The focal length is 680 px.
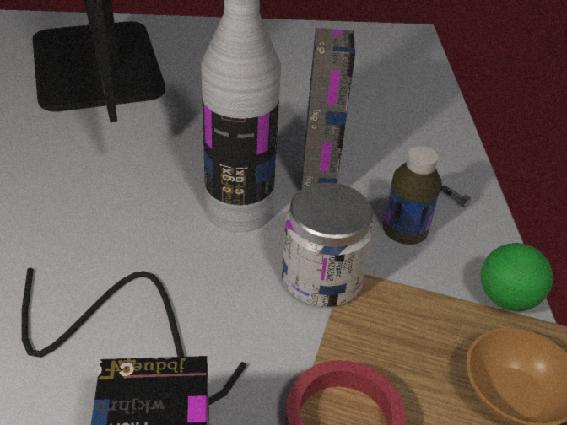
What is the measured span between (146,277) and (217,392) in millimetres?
152

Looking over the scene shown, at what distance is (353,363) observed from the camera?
1.939 ft

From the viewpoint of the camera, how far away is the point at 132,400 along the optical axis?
0.45m

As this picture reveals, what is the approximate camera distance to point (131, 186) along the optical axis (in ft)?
2.58

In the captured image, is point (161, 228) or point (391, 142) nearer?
point (161, 228)

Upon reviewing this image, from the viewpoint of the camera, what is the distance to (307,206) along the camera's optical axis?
2.065ft

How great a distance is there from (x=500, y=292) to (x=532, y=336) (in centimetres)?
5.0

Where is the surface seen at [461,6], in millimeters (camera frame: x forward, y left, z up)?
(2589, -677, 787)

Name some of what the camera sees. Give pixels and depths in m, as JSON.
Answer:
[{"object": "bolt", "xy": [456, 196], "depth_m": 0.793}, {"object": "monitor", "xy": [78, 65], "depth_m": 0.961}, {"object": "ball", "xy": [516, 277], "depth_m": 0.634}]

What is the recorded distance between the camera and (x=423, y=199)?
2.288 feet

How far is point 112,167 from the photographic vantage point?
2.665ft

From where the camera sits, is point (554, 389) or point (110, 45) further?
point (110, 45)

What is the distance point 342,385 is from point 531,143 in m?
1.53

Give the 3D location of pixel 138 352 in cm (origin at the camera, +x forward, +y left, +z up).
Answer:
(61.8, 13.2, -12.8)

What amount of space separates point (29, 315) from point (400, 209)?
0.39 metres

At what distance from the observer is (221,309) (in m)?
0.66

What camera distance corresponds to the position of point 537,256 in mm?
644

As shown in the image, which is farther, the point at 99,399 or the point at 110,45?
the point at 110,45
